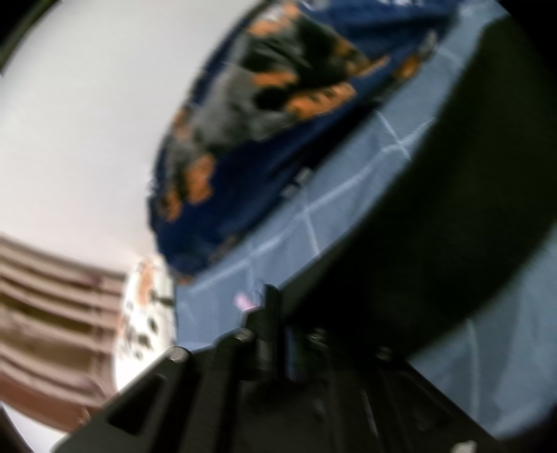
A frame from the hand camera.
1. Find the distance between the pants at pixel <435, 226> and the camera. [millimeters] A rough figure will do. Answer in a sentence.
It's 114 millimeters away.
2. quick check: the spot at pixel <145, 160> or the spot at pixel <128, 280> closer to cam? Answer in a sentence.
The spot at pixel <145, 160> sits closer.
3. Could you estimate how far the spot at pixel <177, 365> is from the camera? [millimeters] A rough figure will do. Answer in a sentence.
It's roughly 61 millimeters from the lens.
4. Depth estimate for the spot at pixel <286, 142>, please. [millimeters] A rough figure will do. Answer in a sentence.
I'd estimate 193 millimeters.
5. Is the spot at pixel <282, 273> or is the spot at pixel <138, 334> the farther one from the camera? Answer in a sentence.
The spot at pixel <138, 334> is further away.
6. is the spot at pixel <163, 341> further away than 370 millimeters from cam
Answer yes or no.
yes
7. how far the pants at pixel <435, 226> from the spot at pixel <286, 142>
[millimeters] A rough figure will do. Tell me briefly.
Best guess: 150 millimeters.
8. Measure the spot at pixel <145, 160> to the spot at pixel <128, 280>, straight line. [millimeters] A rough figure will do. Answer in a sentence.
The distance is about 636 millimeters.
